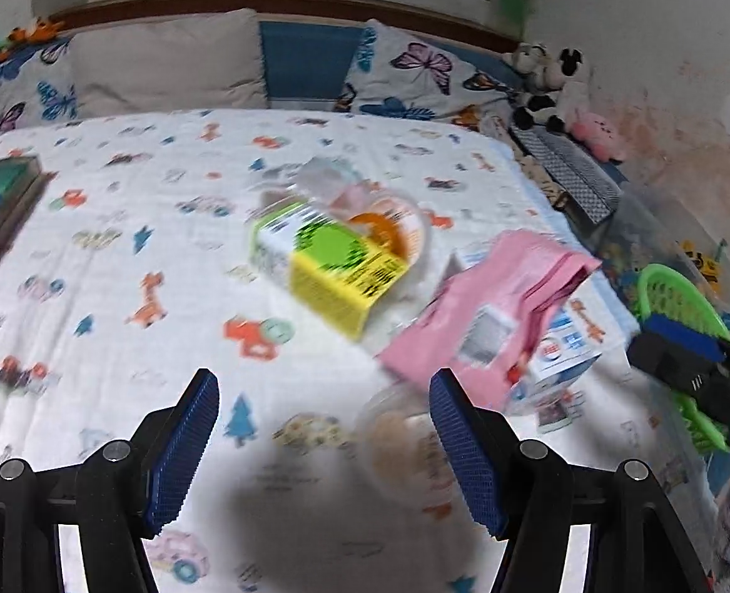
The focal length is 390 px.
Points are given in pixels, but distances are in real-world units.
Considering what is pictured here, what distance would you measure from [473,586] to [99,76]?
4.192 feet

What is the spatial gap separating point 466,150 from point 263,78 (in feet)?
2.64

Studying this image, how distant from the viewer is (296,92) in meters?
1.10

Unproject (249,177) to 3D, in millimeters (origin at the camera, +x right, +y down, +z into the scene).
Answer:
(-117, -122, 372)

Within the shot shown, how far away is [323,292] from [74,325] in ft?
0.60

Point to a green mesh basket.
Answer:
(679,302)

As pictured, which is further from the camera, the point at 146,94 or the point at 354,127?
the point at 146,94

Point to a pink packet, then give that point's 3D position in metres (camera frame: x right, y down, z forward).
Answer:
(491, 321), at (0.064, 0.013, 0.186)

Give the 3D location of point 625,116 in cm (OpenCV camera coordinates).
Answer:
(92.0, -59.1, 99.4)

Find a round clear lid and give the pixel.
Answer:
(404, 446)

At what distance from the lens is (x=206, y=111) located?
18.76 inches

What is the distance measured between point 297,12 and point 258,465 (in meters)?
1.51

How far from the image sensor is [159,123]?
43.1cm

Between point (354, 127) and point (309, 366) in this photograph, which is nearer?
point (309, 366)

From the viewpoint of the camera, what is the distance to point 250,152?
0.41 m

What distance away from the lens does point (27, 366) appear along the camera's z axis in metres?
0.18

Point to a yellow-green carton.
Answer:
(329,264)

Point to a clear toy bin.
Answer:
(698, 258)

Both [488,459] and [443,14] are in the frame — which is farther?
[443,14]

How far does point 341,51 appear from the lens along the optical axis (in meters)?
1.05

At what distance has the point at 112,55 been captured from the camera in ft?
2.48

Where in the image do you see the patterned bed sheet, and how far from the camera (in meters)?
(72, 289), 0.235 meters

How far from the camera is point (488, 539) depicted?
0.593 feet
